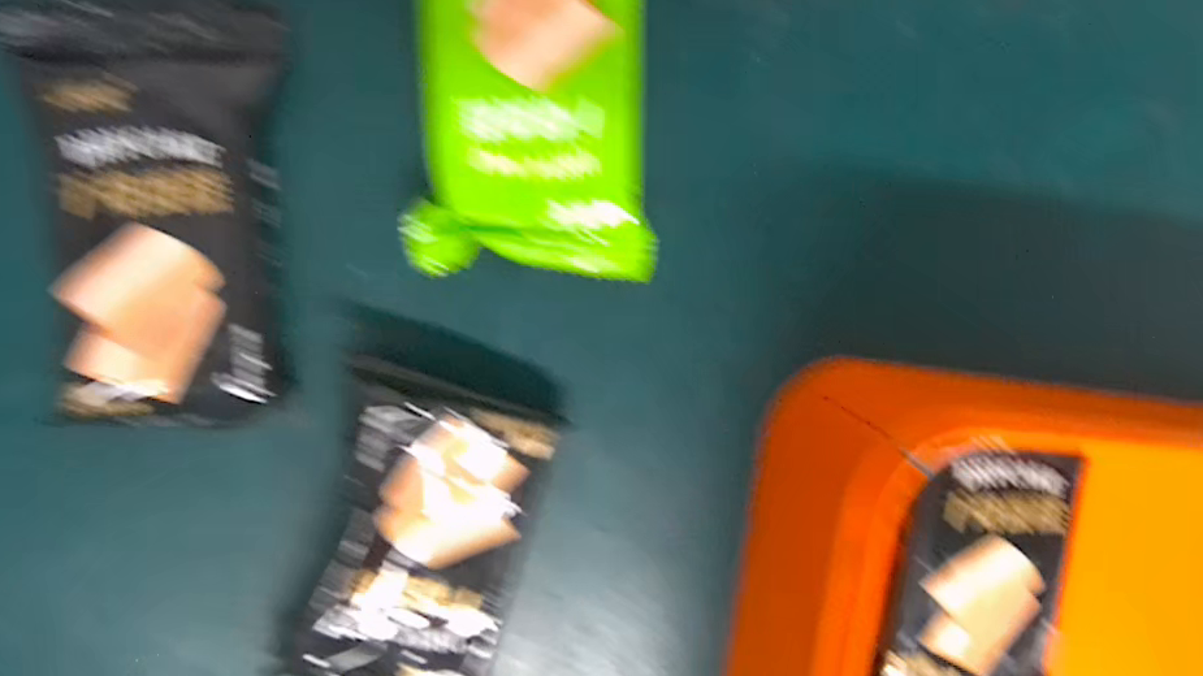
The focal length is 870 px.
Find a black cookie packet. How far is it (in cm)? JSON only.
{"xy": [392, 637], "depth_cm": 19.4}
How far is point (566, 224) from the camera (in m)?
0.19
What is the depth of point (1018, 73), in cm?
21.2
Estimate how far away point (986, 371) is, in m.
0.22
